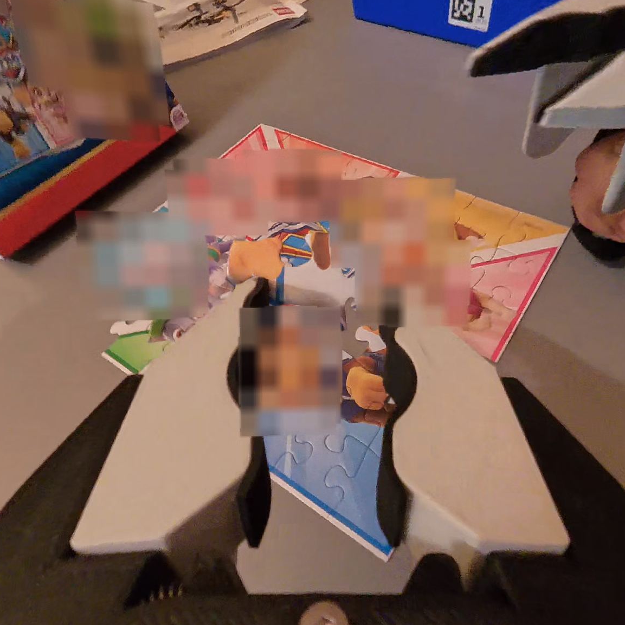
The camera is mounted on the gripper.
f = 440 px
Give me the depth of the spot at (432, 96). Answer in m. Looks like 0.386 m.
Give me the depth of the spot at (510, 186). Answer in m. Looks like 0.309 m.
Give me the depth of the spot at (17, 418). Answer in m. Looks like 0.249 m.
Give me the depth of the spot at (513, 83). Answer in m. Looks like 0.385 m.
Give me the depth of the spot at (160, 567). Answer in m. Looks like 0.061 m.
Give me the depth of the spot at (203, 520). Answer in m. Looks like 0.065 m.
